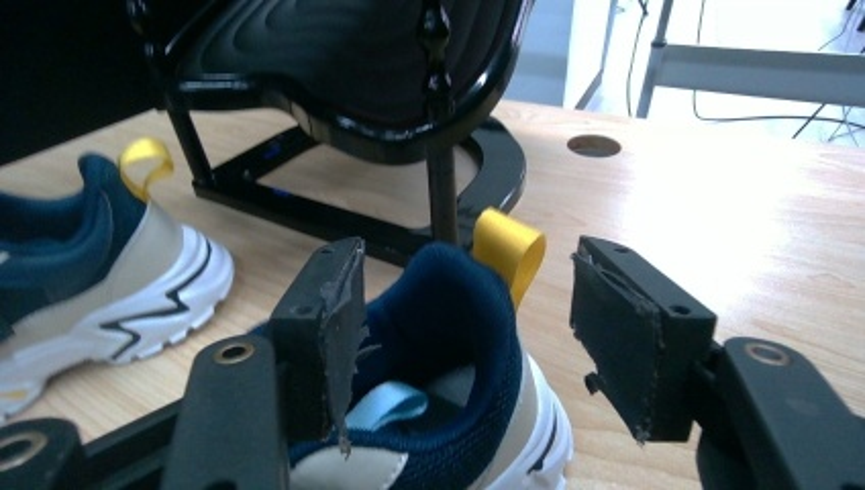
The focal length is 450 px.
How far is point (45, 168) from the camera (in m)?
0.467
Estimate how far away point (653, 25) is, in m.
1.493
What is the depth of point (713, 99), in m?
1.887
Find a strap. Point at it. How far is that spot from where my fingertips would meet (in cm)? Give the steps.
Where the fingertips would meet: at (466, 270), depth ≈ 11.2 cm
Strap: at (509, 250), depth ≈ 13.6 cm
Forward = object depth - fingertip depth = 13.6 - 11.2 = 2.4 cm
Right of the fingertips ≈ 1.5 cm
Down from the fingertips ≈ -0.5 cm
Straight-line distance = √(forward² + right² + down²) = √(2.4² + 1.5² + (-0.5)²) = 2.9 cm
